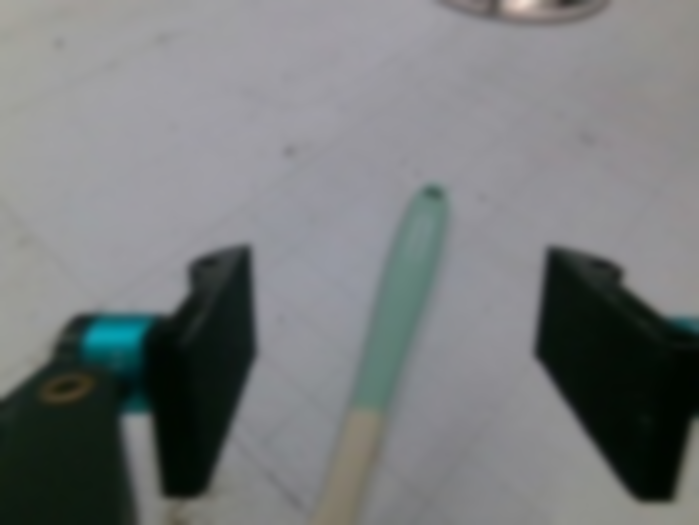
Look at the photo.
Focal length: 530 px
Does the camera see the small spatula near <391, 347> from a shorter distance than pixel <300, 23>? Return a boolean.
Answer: True
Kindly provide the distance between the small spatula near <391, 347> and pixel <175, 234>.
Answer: 3.8 inches.
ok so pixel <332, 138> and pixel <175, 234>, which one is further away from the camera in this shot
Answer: Pixel <332, 138>.
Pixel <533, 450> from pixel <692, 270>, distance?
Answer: 4.3 inches.
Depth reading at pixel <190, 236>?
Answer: 8.3 inches.
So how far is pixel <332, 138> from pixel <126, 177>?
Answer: 3.7 inches.
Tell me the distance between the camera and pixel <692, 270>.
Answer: 8.5 inches.
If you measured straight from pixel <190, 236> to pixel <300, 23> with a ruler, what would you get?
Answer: 6.8 inches.
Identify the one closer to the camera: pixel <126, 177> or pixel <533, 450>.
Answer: Pixel <533, 450>.
